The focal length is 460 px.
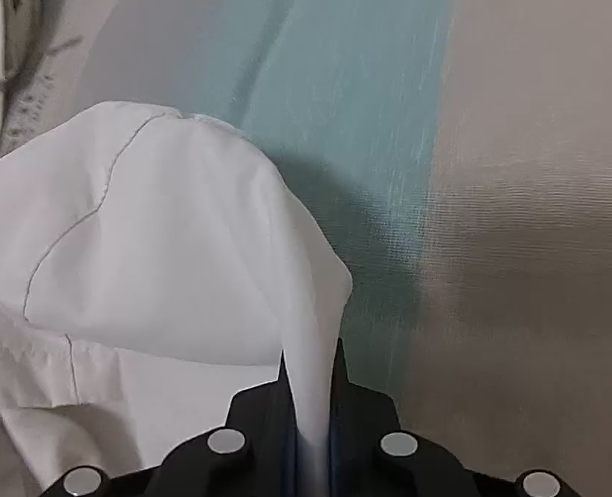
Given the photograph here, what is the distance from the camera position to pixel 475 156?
0.183 meters

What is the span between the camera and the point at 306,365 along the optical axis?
99mm

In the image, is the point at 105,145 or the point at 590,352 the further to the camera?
the point at 105,145

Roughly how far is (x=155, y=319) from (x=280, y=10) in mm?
211

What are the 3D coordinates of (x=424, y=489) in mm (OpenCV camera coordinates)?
(19, 39, 65)

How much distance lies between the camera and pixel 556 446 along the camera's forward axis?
0.137 m

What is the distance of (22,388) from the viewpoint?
0.592ft

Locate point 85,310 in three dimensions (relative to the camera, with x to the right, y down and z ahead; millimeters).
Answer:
(-77, 22, 145)

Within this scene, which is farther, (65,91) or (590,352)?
(65,91)

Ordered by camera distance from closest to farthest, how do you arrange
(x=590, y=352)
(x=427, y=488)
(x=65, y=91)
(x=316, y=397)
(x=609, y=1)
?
(x=427, y=488), (x=316, y=397), (x=590, y=352), (x=609, y=1), (x=65, y=91)

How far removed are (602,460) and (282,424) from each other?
0.127 meters

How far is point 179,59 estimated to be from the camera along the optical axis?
28.8cm

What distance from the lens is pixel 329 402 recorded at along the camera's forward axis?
3.75 inches

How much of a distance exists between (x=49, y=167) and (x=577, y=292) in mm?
217

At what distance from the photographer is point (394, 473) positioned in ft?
0.235

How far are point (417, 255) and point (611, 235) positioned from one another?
0.081 m

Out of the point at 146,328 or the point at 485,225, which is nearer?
the point at 146,328

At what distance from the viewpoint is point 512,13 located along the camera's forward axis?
7.46 inches

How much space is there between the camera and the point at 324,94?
0.227 metres

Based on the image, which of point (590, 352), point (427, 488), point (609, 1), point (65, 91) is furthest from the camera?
point (65, 91)

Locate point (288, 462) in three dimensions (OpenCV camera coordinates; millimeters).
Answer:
(-3, 39, 77)

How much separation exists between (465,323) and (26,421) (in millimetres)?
205

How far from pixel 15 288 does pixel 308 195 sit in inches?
5.41
